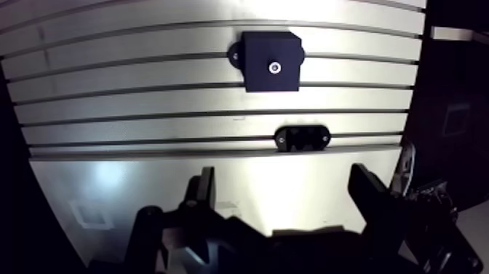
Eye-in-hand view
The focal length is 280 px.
### Quick one: is the dark oval holder under 0.8 in wide? Return a boolean.
False

### Tell me the distance from the camera to the table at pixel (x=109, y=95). Answer in inches.
17.4 in.

### the depth at the dark oval holder (inches)?
18.9 in.

